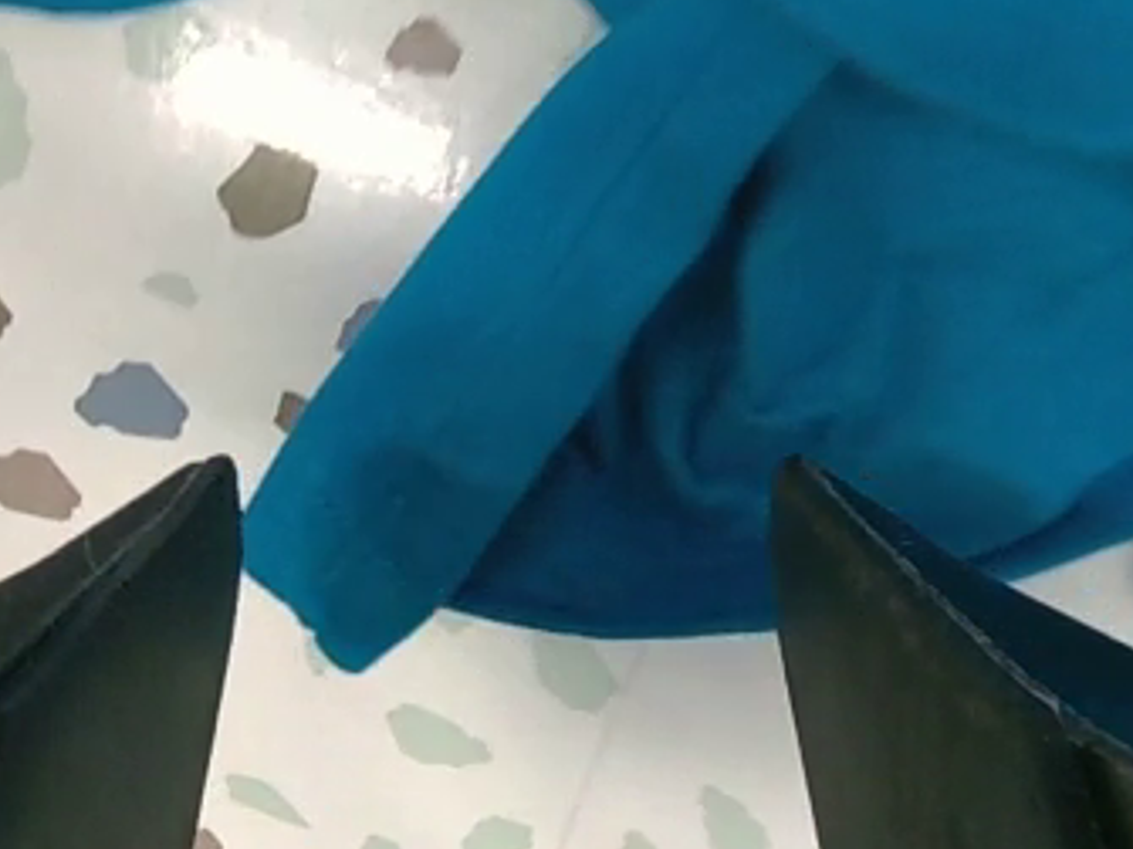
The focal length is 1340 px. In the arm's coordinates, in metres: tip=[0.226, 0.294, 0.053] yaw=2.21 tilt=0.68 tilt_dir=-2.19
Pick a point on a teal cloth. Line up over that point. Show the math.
Teal cloth: pixel (985, 167)
Where the gripper would land: (531, 458)
Gap right in the image ≈ 0.051 m
Gap up in the image ≈ 0.035 m
Image right, in the arm's axes = (cos(yaw), sin(yaw)) = (cos(2.21), sin(2.21)) = (-0.597, 0.803)
Image up, in the arm's axes = (-sin(yaw), cos(yaw)) = (-0.803, -0.597)
Move = gap right × image right + gap up × image up = 0.051 × (-0.597, 0.803) + 0.035 × (-0.803, -0.597) = (-0.059, 0.020) m
Target = tip + move = (0.226, 0.294) + (-0.059, 0.020) = (0.167, 0.314) m
Distance to move = √((-0.059)² + 0.020²) = 0.062 m
Lined up to begin with (within 0.02 m)? 0.062 ≥ 0.02, so no
